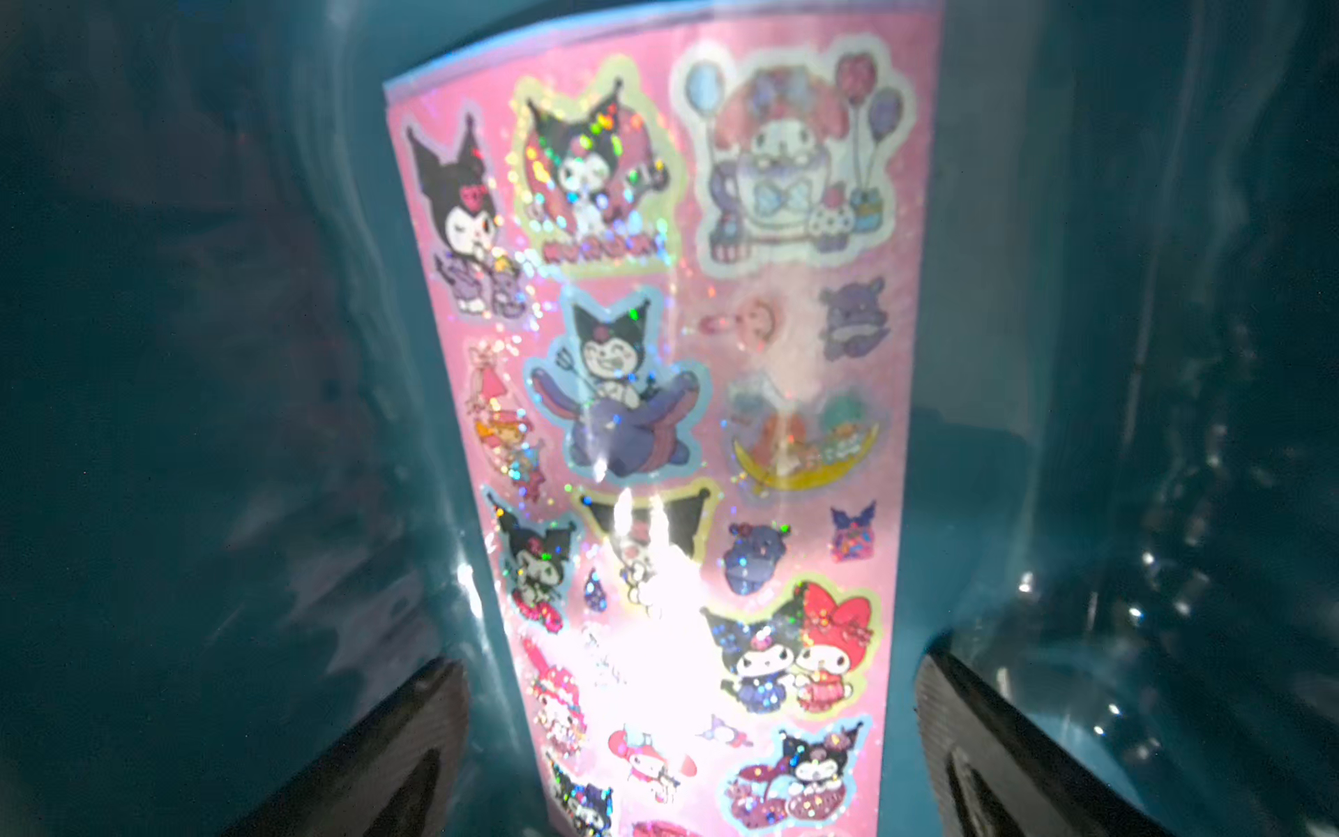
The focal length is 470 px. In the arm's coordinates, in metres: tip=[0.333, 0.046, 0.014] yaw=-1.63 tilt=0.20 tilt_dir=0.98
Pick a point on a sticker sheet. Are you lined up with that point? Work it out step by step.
Sticker sheet: at (662, 169)
Going straight down, the gripper lands at: (684, 680)
Offset right in the picture ≈ -0.003 m
Offset up in the picture ≈ 0.087 m
Picture right, in the arm's axes = (cos(yaw), sin(yaw)) = (cos(-1.63), sin(-1.63)) = (-0.059, -0.998)
Picture up, in the arm's axes = (-sin(yaw), cos(yaw)) = (0.998, -0.059)
Move = offset right × picture right + offset up × picture up = -0.003 × (-0.059, -0.998) + 0.087 × (0.998, -0.059) = (0.087, -0.002) m
Goal = tip + move = (0.333, 0.046) + (0.087, -0.002) = (0.420, 0.044) m
Length of the move = √(0.087² + (-0.002)²) = 0.087 m
Lined up (within 0.02 m)? 0.087 ≥ 0.02, so no
